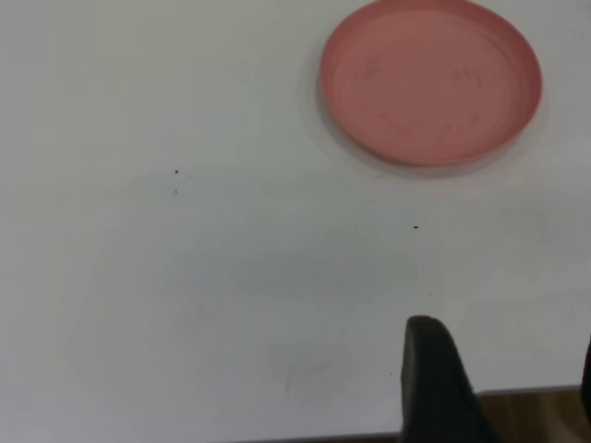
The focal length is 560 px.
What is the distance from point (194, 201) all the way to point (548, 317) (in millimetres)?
293

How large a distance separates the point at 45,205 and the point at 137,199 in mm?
73

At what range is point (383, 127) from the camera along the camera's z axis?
0.49 meters

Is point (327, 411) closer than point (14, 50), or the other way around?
point (327, 411)

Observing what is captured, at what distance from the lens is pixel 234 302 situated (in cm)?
43.4

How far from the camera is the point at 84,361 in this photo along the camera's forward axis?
417 millimetres

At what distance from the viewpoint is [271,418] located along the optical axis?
40.4cm

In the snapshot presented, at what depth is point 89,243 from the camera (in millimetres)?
452

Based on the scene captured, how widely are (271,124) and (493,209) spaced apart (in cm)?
20.1

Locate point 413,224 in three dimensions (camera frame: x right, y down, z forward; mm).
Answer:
(91, -3, 461)

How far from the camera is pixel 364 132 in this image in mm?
489

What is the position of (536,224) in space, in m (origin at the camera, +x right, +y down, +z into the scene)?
(0.190, -0.003, 0.463)

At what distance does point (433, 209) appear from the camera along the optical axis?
46.7cm

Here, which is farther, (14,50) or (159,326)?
(14,50)

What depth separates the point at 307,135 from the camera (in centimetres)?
49.3

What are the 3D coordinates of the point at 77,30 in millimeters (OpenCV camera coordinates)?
(-208, -183, 528)

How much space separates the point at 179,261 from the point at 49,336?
0.355 feet

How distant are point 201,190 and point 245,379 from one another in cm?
15.9

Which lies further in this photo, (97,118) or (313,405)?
(97,118)

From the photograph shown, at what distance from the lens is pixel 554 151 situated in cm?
49.1

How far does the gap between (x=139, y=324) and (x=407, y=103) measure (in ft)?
0.96
